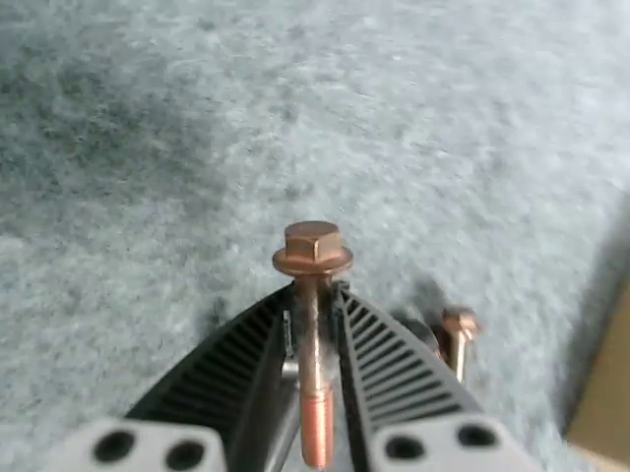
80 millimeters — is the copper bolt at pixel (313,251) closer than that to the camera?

nope

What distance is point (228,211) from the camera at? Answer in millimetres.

about 185 millimeters

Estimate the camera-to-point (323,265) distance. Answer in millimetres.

about 107 millimeters

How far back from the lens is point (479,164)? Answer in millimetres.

about 250 millimeters

